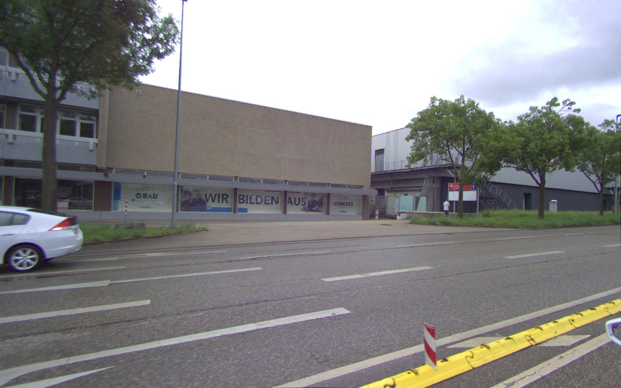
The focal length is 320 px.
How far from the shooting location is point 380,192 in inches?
1932

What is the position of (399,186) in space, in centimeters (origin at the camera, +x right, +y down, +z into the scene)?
(1109, -123, 4086)

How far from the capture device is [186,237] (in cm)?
1256

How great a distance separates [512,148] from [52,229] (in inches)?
1011

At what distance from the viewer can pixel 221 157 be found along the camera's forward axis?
28057 mm

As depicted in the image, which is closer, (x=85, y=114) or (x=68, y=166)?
(x=68, y=166)

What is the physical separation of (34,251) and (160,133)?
67.5ft

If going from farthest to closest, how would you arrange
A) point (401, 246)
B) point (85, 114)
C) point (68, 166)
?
point (85, 114), point (68, 166), point (401, 246)

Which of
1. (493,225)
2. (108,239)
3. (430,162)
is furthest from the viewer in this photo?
(430,162)

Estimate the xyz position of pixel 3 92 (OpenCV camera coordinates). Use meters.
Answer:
(-19.76, -6.33, 20.31)

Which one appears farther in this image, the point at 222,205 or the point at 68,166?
the point at 222,205

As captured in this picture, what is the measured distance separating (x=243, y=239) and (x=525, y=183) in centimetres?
4766

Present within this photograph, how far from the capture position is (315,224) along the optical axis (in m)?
18.0

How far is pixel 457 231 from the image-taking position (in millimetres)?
16017

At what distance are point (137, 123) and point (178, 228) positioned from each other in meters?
15.4

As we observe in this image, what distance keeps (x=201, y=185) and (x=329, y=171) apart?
1290cm

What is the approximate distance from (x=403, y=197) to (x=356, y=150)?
26.2 ft

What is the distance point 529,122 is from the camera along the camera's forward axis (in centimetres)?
2600

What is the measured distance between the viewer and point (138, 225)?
12.3 m

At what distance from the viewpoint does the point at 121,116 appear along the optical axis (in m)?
24.4

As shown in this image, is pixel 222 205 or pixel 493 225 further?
pixel 222 205

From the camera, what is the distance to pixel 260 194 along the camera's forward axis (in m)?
30.5

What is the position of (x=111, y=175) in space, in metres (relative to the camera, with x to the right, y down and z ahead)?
(-14.27, -1.44, 22.55)
